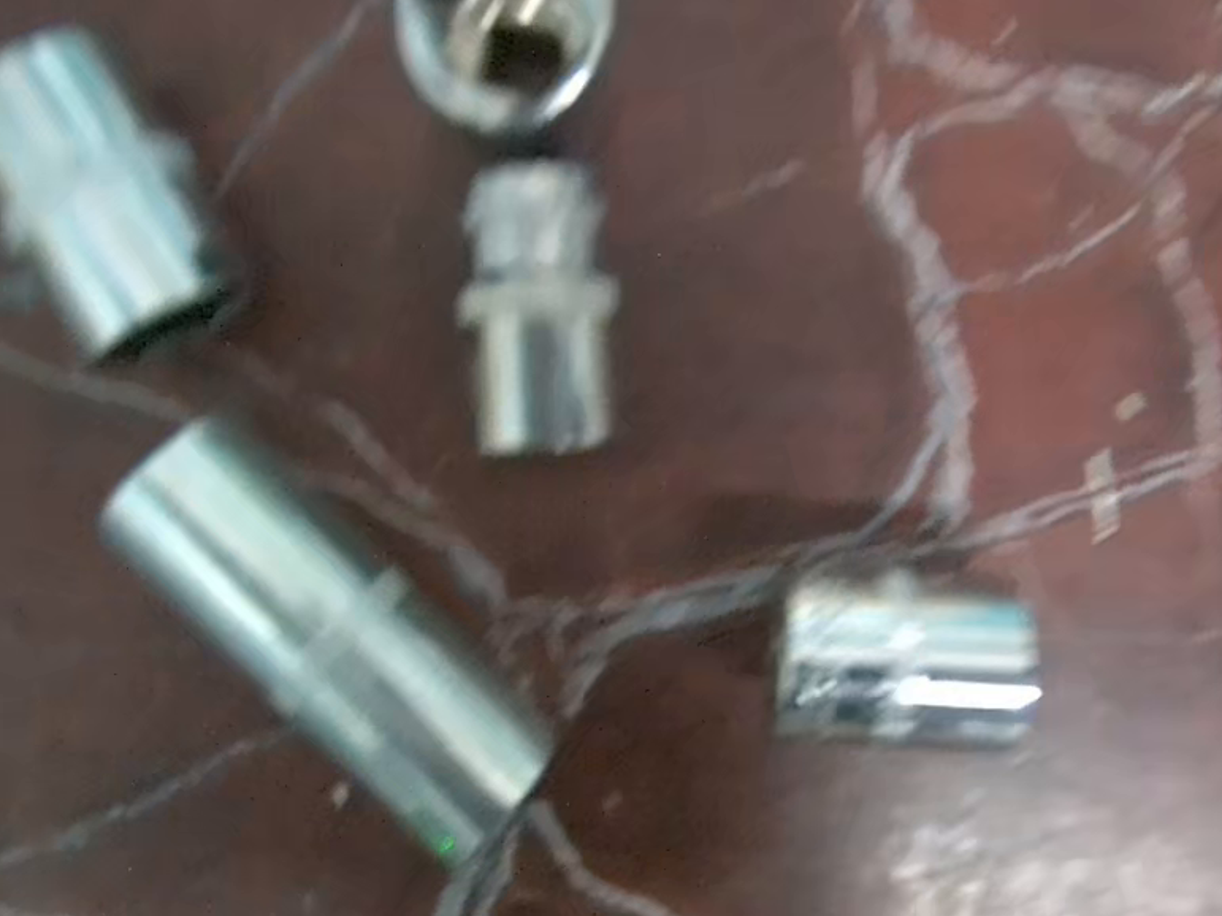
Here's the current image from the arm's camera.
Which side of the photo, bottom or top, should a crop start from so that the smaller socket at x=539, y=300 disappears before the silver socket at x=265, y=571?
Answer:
top
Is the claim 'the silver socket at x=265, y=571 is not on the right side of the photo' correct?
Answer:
yes
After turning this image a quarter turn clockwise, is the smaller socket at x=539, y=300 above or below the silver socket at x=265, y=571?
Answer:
below
